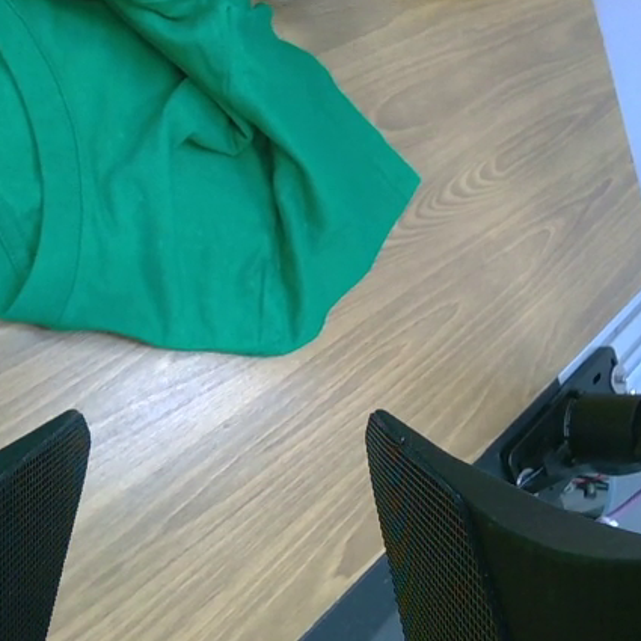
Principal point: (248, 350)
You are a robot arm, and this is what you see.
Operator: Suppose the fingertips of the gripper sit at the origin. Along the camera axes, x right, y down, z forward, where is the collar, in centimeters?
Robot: -8.6, -10.3, 12.2
